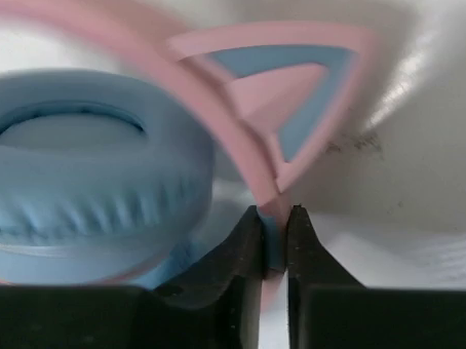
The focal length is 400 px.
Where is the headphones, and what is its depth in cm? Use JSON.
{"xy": [84, 167], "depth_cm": 11.1}
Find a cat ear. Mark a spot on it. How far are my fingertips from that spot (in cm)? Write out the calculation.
Where the fingertips would meet: at (277, 217), depth ≈ 14.9 cm
Cat ear: at (289, 76), depth ≈ 10.2 cm
Ahead = object depth − fingertip depth = 10.2 − 14.9 = -4.7 cm
Right of the fingertips ≈ 0.5 cm
Down from the fingertips ≈ -4.2 cm
Total distance = √(ahead² + right² + down²) = √((-4.7)² + 0.5² + (-4.2)²) = 6.3 cm
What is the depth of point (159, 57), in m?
0.098
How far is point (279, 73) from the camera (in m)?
0.101
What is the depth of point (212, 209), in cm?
17.8
